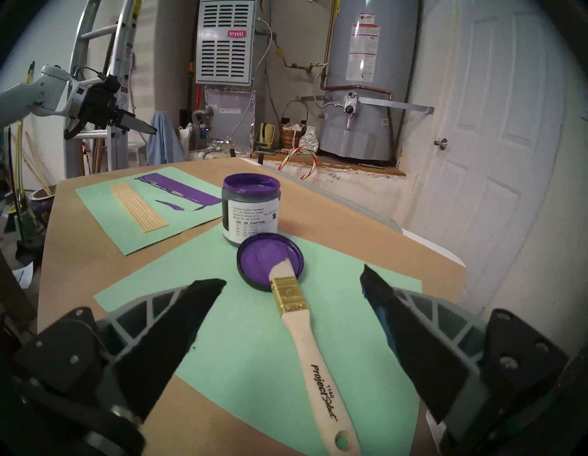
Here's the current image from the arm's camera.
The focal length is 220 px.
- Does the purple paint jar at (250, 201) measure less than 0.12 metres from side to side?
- yes
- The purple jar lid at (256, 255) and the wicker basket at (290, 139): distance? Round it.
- 1.65 metres
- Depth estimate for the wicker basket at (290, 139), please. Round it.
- 1.74 metres
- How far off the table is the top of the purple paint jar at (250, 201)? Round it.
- 0.08 metres
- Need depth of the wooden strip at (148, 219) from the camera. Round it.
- 0.31 metres
